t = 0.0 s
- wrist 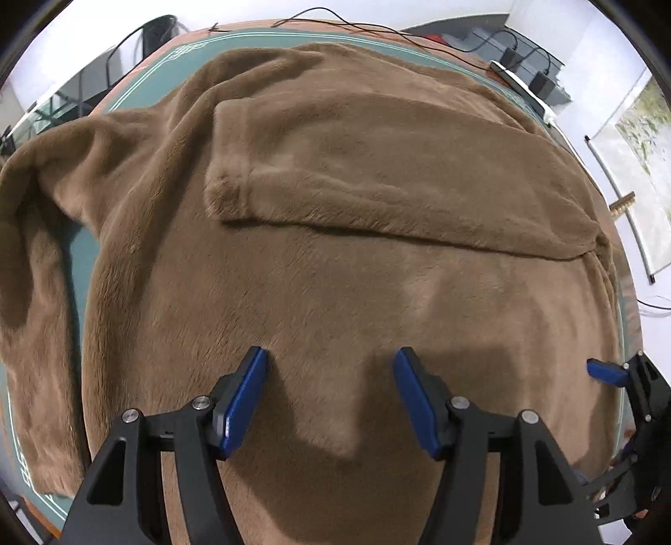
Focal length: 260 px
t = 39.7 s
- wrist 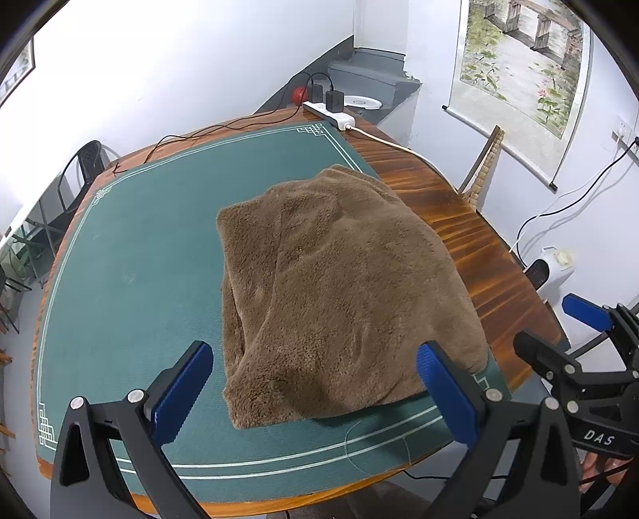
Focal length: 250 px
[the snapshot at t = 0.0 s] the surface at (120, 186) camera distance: 12.5 cm.
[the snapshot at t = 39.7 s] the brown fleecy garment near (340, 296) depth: 20.3 cm.
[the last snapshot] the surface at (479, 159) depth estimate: 89.0 cm.
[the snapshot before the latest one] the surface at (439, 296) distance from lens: 12.9 cm.
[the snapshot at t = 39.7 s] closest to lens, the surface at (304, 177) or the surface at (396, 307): The surface at (396, 307).
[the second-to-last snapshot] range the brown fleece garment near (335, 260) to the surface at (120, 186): 15.9 cm.
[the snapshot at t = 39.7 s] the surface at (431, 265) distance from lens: 22.6 cm.
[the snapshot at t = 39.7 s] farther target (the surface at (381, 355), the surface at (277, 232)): The surface at (277, 232).
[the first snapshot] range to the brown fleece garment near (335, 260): 12.9 cm.
